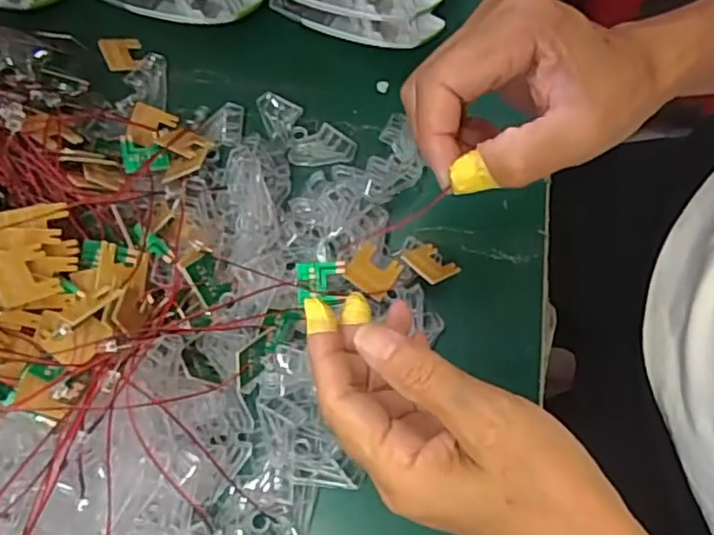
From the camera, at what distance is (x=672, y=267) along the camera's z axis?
1.443ft

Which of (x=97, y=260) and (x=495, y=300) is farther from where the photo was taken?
(x=495, y=300)

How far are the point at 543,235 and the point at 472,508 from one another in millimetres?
186

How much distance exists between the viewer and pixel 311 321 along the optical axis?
0.859 ft

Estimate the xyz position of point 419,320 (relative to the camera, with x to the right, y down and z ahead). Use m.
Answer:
(0.034, 0.029, 0.346)

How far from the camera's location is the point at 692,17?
0.918ft

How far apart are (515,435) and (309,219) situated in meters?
0.179

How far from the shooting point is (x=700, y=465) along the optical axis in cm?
39.8

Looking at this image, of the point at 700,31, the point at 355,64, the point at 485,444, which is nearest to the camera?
the point at 485,444

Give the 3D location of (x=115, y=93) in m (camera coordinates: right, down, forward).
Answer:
(-0.149, -0.108, 0.393)

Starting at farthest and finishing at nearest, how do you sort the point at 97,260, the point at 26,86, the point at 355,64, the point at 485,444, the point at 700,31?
the point at 355,64
the point at 26,86
the point at 97,260
the point at 700,31
the point at 485,444

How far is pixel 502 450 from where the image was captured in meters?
0.221

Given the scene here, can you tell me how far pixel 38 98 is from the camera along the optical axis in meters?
0.346

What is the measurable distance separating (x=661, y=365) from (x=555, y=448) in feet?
0.825

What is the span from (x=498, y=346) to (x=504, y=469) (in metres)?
0.127

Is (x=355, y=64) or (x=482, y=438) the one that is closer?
(x=482, y=438)

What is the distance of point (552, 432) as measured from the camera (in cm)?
23.1

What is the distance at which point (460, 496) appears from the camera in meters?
0.223

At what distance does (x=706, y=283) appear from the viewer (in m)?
0.391

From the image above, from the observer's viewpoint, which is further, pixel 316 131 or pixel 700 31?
pixel 316 131

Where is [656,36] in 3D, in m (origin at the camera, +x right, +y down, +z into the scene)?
(0.129, -0.100, 0.269)

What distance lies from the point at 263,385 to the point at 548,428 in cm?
15.3

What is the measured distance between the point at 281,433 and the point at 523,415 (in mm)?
138
